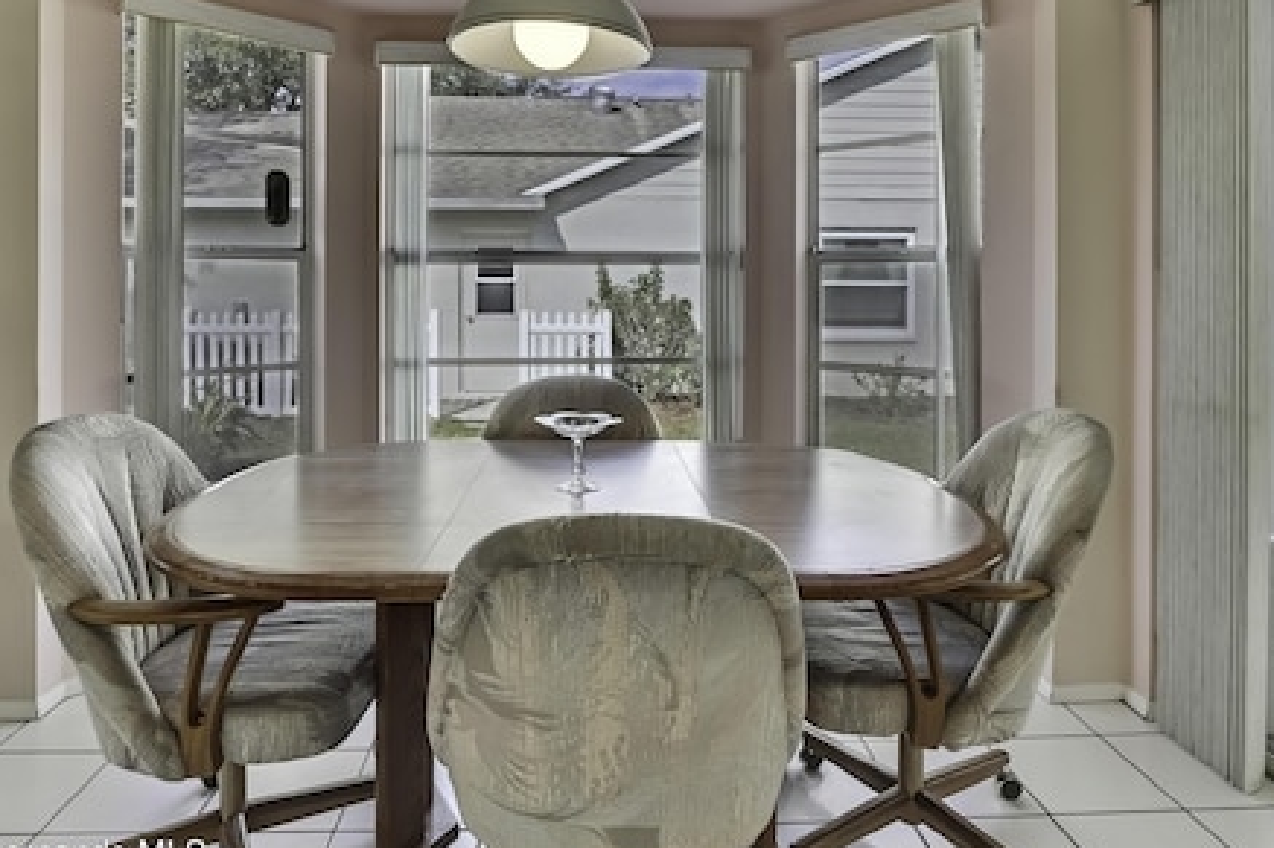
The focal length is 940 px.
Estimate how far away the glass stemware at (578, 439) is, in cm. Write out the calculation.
Endpoints: (577, 410), (577, 499)
True span ≈ 20.9 cm
Span in the image = 499 - 410 = 89 px
Distance from the camera = focal length × true span / span in the image = 940 × 20.9 / 89 = 220.7 cm
